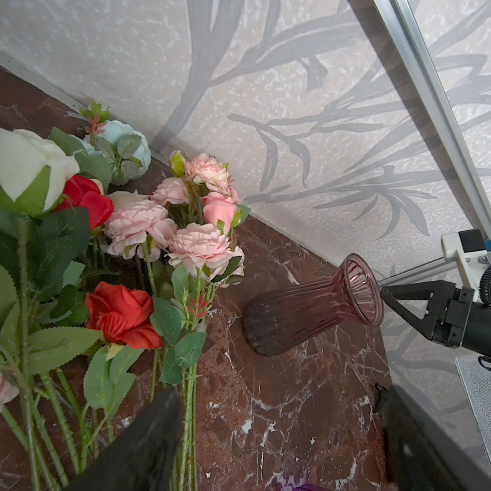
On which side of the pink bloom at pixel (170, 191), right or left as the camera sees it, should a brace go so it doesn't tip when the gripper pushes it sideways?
left
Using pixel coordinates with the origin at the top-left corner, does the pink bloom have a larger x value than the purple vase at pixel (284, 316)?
no
